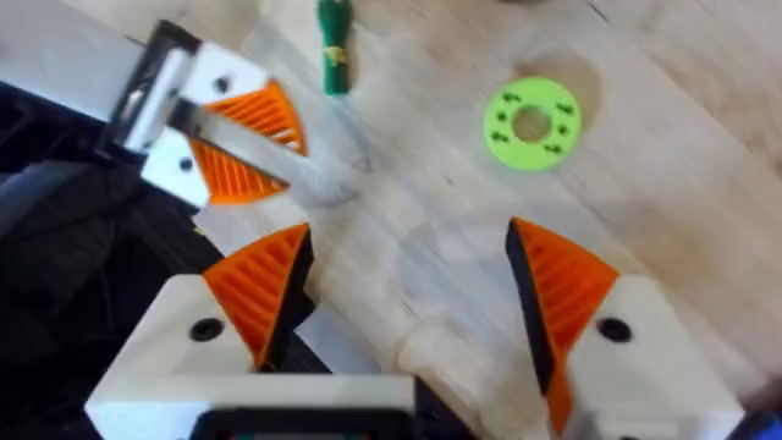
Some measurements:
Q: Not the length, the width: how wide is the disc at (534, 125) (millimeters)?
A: Close to 88 millimeters.
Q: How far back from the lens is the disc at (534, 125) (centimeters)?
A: 43.9 centimeters, roughly.
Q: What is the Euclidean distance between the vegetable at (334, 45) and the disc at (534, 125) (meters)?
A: Around 0.216 meters, point to point.
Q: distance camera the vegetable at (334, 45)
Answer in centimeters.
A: It's about 45.3 centimeters away.
